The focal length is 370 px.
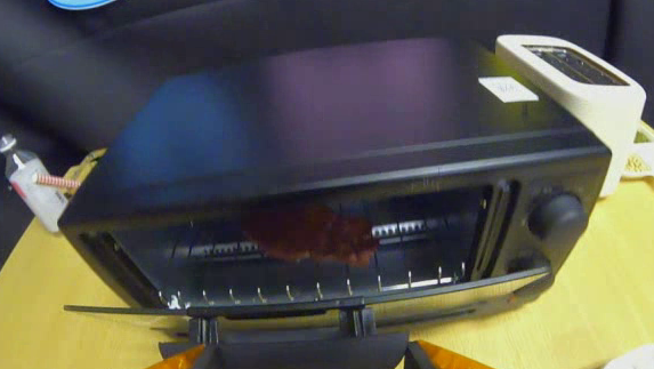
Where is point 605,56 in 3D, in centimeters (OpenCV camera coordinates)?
(73.6, -39.4, 72.1)

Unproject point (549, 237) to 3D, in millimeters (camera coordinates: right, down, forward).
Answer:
(127, 32, 184)

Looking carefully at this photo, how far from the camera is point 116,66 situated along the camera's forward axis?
59.3 cm

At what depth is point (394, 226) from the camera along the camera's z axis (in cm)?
35.3

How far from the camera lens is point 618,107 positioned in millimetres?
274

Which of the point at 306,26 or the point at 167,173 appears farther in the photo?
the point at 306,26

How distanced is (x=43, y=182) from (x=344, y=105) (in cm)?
37.7

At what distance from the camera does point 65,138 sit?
0.65 m

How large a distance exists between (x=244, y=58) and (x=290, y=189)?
55.1 cm

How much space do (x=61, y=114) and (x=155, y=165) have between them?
0.62 metres

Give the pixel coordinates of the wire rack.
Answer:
(296, 258)

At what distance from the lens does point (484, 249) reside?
0.711ft

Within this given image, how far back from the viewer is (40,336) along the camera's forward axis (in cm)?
31.4

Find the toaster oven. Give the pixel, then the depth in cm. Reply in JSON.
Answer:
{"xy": [342, 168], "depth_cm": 17.9}

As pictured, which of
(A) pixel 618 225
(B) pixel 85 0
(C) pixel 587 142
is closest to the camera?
(C) pixel 587 142

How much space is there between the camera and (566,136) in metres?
0.17

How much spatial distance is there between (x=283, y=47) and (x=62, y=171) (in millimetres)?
570

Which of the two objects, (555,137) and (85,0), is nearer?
(555,137)

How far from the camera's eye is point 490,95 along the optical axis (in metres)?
0.22
